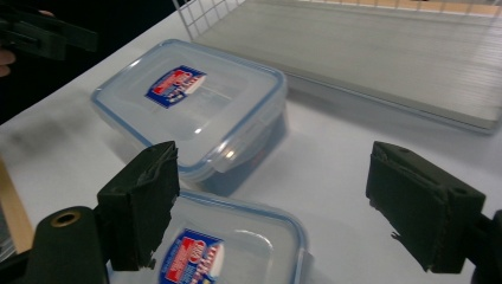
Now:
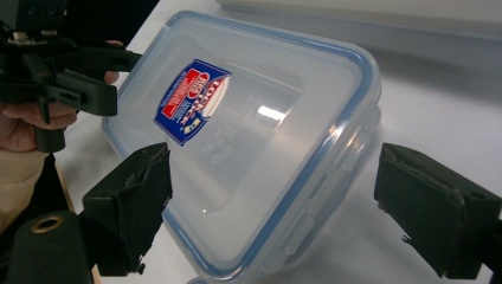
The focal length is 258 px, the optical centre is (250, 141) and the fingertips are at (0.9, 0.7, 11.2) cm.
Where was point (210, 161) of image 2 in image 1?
[186, 115]
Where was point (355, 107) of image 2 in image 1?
[273, 93]
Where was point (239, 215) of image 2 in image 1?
[202, 140]
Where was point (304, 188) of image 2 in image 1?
[243, 127]
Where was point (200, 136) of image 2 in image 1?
[181, 104]
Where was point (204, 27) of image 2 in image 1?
[188, 48]
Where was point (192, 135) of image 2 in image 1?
[176, 103]
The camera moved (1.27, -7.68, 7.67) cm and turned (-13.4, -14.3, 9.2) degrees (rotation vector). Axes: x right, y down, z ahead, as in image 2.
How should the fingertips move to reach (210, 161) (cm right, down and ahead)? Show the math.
Same point in image 1: (186, 115)
Lens distortion: small
Corrected for the turn = (186, 115) rotated by (13.4, 14.3, -9.2) degrees = (242, 59)
Disparity in y = 59 - 161 = -102 px
Pixels from centre = 59 - 141 = -82 px
Depth = (focal length * move down - pixels from centre * move ahead) / disparity = (258 * (-7.68) - (-82) * 7.67) / (-102) = (-1981.44 - (-628.94)) / (-102) = -1352.5 / (-102) = 13.3 cm
Right of the camera = (x - centre x) * depth / focal length = (210 - 250) * 13.3 / 258 = -2.1 cm
Down from the camera = (y - centre y) * depth / focal length = (161 - 141) * 13.3 / 258 = 1.0 cm
Offset = (right, down, depth) - fingertips = (-2.1, 1.0, 13.3) - (0.9, 0.7, 11.2) = (-3.0, 0.3, 2.1) cm
Between the fingers? no
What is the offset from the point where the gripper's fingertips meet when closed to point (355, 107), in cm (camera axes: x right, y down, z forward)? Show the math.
Same point in image 1: (273, 93)
Lens distortion: small
Corrected for the turn = (273, 93) rotated by (13.4, 14.3, -9.2) degrees = (331, 13)
Disparity in y = 13 - 107 = -94 px
Pixels from centre = 13 - 141 = -128 px
Depth = (focal length * move down - pixels from centre * move ahead) / disparity = (258 * (-7.68) - (-128) * 7.67) / (-94) = (-1981.44 - (-981.76)) / (-94) = -999.68 / (-94) = 10.6 cm
Right of the camera = (x - centre x) * depth / focal length = (355 - 250) * 10.6 / 258 = 4.3 cm
Down from the camera = (y - centre y) * depth / focal length = (107 - 141) * 10.6 / 258 = -1.4 cm
Offset = (right, down, depth) - fingertips = (4.3, -1.4, 10.6) - (0.9, 0.7, 11.2) = (3.4, -2.1, -0.6) cm
Between the fingers? no
